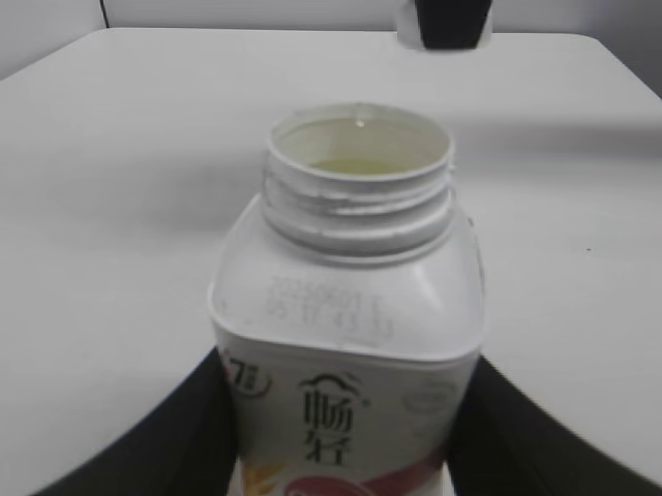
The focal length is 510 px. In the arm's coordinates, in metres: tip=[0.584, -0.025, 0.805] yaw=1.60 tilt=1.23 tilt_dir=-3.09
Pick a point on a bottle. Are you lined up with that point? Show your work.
Bottle: pixel (347, 342)
Going straight down, the gripper lands at: (349, 494)
Offset right in the picture ≈ 0.002 m
Offset up in the picture ≈ -0.014 m, ignoring height (the point only appears above the landing spot because of the viewpoint)
Picture right, in the arm's axes = (cos(yaw), sin(yaw)) = (cos(1.60), sin(1.60)) = (-0.029, 1.000)
Picture up, in the arm's axes = (-sin(yaw), cos(yaw)) = (-1.000, -0.029)
Move = offset right · picture right + offset up · picture up = 0.002 · (-0.029, 1.000) + (-0.014) · (-1.000, -0.029) = (0.014, 0.002) m
New position = tip + move = (0.584, -0.025) + (0.014, 0.002) = (0.598, -0.023) m
Length of the move = √(0.014² + 0.002²) = 0.014 m
Lined up (within 0.02 m)? 0.014 < 0.02, so yes
